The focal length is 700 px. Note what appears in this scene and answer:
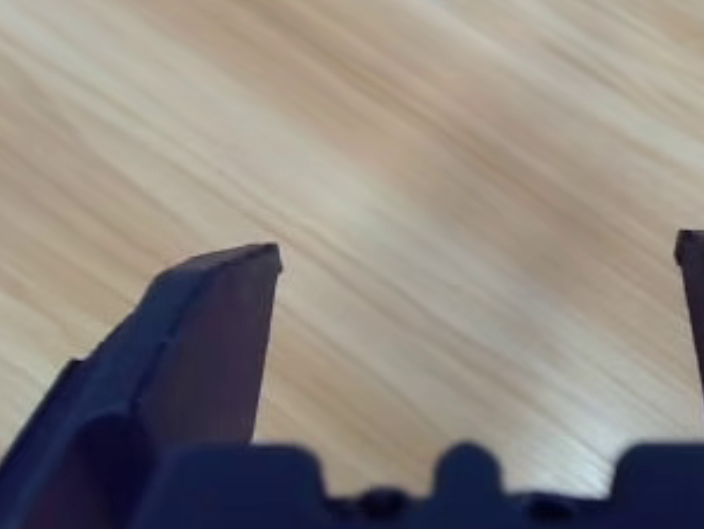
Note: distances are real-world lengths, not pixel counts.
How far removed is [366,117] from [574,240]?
11.7 centimetres

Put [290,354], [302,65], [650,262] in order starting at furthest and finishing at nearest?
[302,65]
[290,354]
[650,262]

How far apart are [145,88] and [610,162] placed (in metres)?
0.23

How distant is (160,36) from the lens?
37.5cm

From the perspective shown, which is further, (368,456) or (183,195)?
(183,195)

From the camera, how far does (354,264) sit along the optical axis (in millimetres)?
335

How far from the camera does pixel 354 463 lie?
1.049ft

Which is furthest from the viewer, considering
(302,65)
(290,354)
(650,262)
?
(302,65)

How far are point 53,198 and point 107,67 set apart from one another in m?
0.07

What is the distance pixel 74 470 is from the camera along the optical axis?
0.09m

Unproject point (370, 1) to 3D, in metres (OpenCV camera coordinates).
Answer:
(0.010, -0.131, 0.356)

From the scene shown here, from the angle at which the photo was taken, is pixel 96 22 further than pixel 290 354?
Yes

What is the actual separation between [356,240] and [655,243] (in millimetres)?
140

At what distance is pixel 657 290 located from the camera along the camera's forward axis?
30.4 cm

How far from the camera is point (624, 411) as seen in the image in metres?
0.30

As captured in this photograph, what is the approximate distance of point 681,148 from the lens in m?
0.31

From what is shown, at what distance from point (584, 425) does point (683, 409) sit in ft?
0.15

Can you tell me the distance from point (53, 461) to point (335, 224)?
0.26 m

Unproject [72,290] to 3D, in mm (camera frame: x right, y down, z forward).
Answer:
(-131, 13, 361)

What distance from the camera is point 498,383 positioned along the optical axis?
12.30 inches

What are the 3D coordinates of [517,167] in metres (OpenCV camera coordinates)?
(0.078, -0.046, 0.327)

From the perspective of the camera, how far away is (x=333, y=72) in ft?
1.16

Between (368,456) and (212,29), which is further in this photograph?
(212,29)
